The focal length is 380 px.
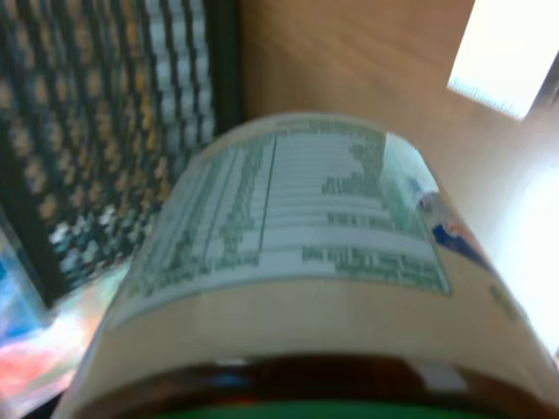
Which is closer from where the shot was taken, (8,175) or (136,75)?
(8,175)

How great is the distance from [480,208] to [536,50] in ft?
0.368

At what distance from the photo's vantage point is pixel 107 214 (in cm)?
40.9

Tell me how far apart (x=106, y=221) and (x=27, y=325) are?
0.698 meters

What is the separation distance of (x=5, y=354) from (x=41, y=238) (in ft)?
2.476

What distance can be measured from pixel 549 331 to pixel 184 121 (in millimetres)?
380

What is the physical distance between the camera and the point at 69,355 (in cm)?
102.7

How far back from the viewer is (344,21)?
294 mm

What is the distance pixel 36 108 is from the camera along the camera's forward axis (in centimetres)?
32.0

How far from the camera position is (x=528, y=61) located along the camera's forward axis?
174 millimetres

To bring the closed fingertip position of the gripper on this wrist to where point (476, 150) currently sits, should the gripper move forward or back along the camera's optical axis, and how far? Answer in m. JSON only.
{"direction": "forward", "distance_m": 0.146}

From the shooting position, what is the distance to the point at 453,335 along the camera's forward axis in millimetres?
53

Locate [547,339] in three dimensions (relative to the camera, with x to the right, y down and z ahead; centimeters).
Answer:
(18.0, 8.7, 24.2)

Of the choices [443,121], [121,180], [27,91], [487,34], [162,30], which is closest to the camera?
[487,34]

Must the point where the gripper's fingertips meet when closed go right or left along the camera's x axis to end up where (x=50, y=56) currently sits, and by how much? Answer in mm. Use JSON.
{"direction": "left", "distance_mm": 190}

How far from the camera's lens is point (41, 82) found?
0.316m

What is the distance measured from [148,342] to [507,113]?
0.774ft

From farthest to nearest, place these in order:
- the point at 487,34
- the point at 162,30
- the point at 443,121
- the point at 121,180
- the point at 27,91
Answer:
the point at 121,180 > the point at 162,30 > the point at 27,91 > the point at 443,121 > the point at 487,34

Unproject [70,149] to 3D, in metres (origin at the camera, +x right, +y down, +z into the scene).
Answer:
(-0.190, -0.055, 0.352)

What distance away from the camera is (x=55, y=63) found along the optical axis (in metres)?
0.317

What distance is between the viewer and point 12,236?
34.5cm

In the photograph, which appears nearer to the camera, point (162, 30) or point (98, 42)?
point (98, 42)

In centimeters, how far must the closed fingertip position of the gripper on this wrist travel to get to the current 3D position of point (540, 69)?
17.3

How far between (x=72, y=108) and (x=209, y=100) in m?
0.141

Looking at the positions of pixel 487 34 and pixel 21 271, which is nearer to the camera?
pixel 487 34

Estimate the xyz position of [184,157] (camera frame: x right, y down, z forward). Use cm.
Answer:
(-10.9, -6.0, 44.4)

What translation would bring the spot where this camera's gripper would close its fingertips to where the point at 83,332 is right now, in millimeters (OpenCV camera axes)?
(-522, 290, 928)
